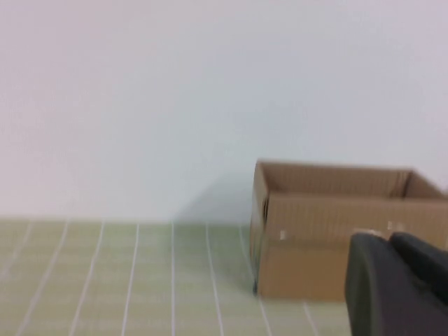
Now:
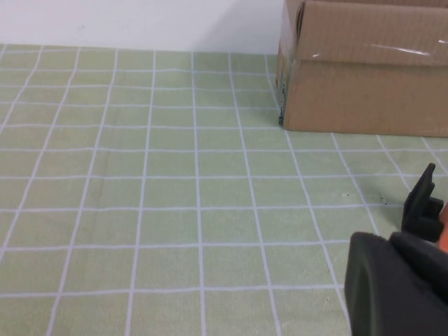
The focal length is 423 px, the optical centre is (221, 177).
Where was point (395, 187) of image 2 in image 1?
out of view
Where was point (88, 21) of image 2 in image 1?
[79, 198]
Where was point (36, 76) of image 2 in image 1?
[24, 250]
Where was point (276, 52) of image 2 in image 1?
[248, 224]
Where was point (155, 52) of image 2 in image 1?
[138, 225]
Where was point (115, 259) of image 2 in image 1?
out of view
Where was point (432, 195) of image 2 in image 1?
out of view
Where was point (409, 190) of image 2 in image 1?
out of view
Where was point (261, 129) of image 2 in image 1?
[236, 300]
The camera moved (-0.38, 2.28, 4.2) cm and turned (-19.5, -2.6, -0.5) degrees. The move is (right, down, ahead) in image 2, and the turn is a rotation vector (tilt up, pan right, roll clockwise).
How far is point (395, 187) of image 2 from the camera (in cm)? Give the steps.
In image 1: out of view, so can't triangulate
Depth by eye: about 39.5 cm
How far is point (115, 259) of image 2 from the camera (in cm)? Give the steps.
In image 1: out of view, so can't triangulate
Depth by eye: about 32.1 cm
